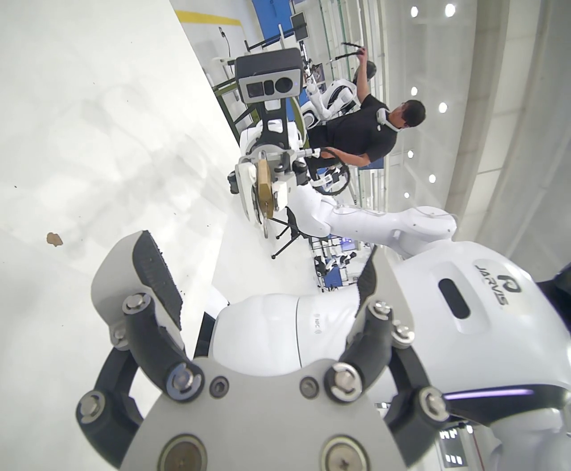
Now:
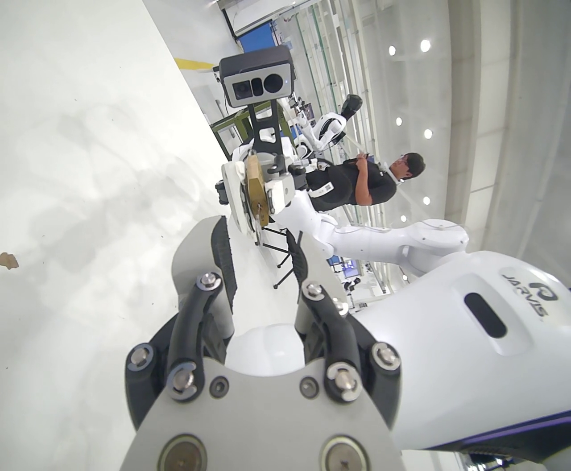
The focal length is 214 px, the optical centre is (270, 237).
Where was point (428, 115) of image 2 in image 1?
[444, 88]
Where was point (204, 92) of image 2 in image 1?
[207, 48]
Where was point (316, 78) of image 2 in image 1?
[330, 36]
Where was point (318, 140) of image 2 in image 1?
[327, 109]
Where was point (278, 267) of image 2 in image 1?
[277, 238]
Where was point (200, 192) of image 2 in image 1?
[207, 169]
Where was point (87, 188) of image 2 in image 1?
[110, 171]
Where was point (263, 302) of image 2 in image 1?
[262, 272]
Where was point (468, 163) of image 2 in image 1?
[479, 143]
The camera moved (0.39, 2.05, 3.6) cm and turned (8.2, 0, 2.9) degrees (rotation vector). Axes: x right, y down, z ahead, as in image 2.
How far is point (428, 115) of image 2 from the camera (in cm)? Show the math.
In image 1: (444, 88)
Lens distortion: too large to triangulate
Depth by eye ≈ 389.4 cm
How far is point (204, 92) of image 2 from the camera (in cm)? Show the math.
In image 1: (207, 48)
Lens distortion: too large to triangulate
Depth by eye ≈ 254.2 cm
